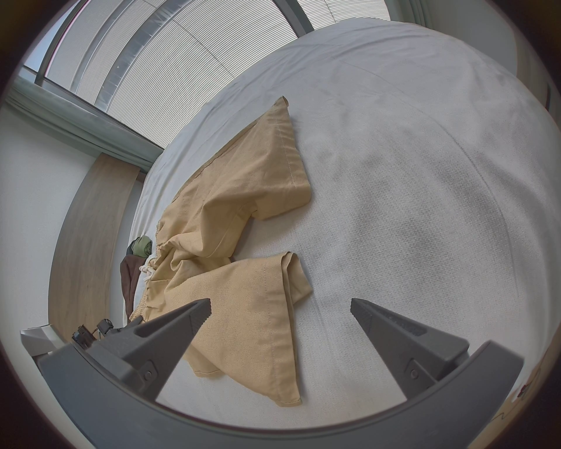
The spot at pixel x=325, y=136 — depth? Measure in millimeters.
Roughly 182 mm.
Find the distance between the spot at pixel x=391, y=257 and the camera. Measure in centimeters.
Estimated at 11.2 cm.
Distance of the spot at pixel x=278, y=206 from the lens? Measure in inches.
I'd estimate 6.6 in.
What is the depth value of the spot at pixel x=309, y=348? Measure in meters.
That's 0.123 m.
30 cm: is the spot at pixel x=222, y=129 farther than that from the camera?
yes
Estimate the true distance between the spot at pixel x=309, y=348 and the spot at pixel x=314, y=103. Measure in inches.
Around 13.8 in, point to point.
